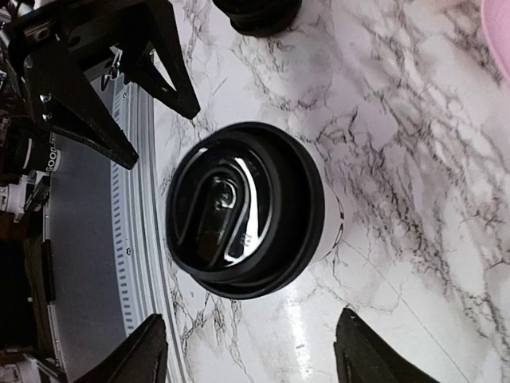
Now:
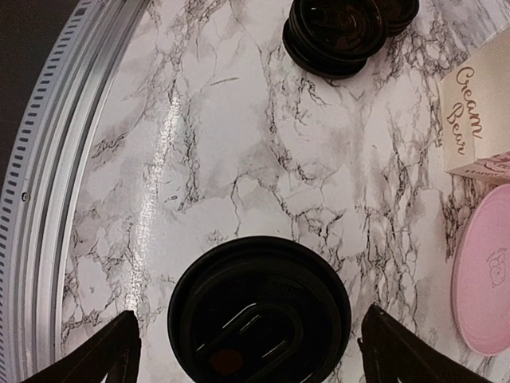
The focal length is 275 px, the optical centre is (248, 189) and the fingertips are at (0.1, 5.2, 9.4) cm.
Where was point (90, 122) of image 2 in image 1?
[152, 173]
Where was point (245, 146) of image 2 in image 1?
[252, 116]
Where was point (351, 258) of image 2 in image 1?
[388, 144]
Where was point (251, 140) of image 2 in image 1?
[255, 110]
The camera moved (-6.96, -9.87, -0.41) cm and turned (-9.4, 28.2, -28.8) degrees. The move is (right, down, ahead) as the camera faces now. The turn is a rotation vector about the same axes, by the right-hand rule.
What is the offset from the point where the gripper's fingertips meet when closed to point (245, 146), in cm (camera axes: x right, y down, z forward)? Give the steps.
In image 1: (252, 116)
Lens distortion: small
Corrected for the turn = (252, 116) rotated by (9.4, -28.2, 28.8) degrees = (163, 33)
Parallax in y = 33 - 146 = -113 px
Pixels from centre = 33 - 189 = -156 px
Depth = (focal length · move down - pixels from centre · move ahead) / parallax = (275 · (-9.87) - (-156) · (-0.41)) / (-113) = (-2714.25 - 63.96) / (-113) = -2778.21 / (-113) = 24.6 cm
Right of the camera = (x - centre x) · depth / focal length = (245 - 248) · 24.6 / 275 = -0.3 cm
Down from the camera = (y - centre y) · depth / focal length = (146 - 189) · 24.6 / 275 = -3.8 cm
Offset = (right, down, depth) - fingertips = (-0.3, -3.8, 24.6) - (0.1, 5.2, 9.4) = (-0.4, -9.0, 15.2) cm
Between the fingers? no
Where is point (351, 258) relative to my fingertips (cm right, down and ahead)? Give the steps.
In image 1: (388, 144)
Lens distortion: noticeable, but triangulation still works here
Corrected for the turn = (388, 144) rotated by (9.4, -28.2, 28.8) degrees = (263, 141)
Parallax in y = 141 - 258 = -117 px
Pixels from centre = 141 - 189 = -48 px
Depth = (focal length · move down - pixels from centre · move ahead) / parallax = (275 · (-9.87) - (-48) · (-0.41)) / (-117) = (-2714.25 - 19.68) / (-117) = -2733.93 / (-117) = 23.4 cm
Right of the camera ≈ 9.3 cm
Down from the camera ≈ 6.2 cm
Offset = (right, down, depth) - fingertips = (9.3, 6.2, 23.4) - (0.1, 5.2, 9.4) = (9.2, 1.0, 14.0) cm
Between the fingers? no
